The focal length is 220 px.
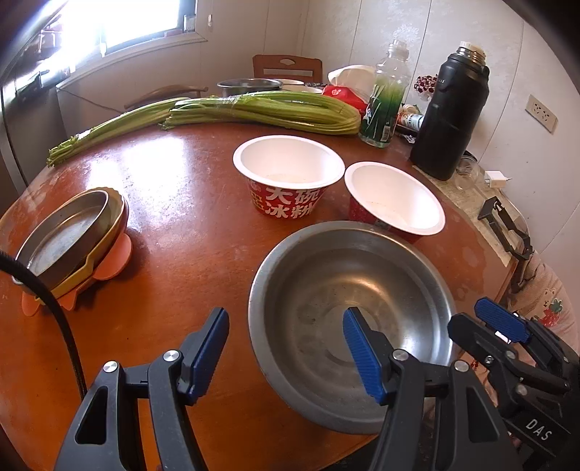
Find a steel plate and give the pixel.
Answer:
[62,235]

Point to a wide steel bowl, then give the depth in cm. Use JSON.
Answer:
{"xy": [355, 282], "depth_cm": 17.4}

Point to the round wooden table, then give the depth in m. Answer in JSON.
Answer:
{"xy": [181, 202], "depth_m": 0.226}

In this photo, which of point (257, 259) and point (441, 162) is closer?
point (257, 259)

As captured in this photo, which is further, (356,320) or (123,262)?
(123,262)

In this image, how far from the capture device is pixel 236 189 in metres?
0.25

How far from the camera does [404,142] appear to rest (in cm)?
44.0

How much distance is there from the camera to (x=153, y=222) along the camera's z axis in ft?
0.67

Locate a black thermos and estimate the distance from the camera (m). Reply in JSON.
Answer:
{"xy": [450, 116], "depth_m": 0.249}

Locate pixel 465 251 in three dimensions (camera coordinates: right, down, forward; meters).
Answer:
(0.240, -0.003, 0.232)

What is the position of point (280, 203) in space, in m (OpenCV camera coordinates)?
(-0.007, -0.045, 0.197)

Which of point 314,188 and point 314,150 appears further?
point 314,150

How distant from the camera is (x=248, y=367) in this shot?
13.5cm

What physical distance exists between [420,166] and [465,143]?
11.0 centimetres

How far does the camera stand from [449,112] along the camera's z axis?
0.806ft

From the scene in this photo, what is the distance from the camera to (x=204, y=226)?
0.679ft

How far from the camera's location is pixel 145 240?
0.19 meters

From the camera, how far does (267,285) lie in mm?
128

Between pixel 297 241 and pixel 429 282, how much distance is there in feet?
0.35

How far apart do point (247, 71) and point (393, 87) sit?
117.9cm

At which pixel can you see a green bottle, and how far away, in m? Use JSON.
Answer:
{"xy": [384, 105], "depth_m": 0.312}

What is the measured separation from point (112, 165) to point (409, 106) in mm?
751
